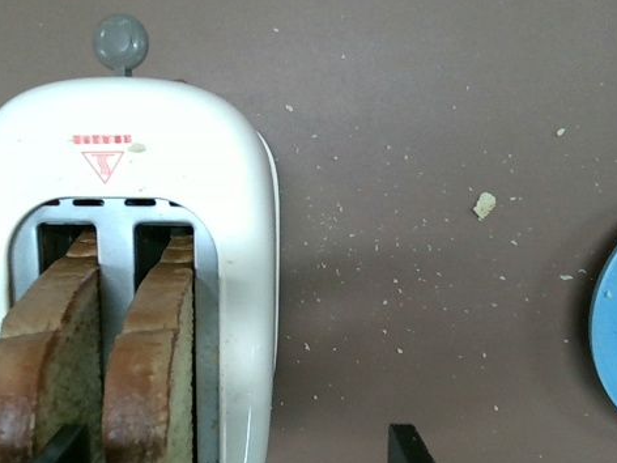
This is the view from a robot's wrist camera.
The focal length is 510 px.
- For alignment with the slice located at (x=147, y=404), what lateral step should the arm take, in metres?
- Left by 0.025 m.
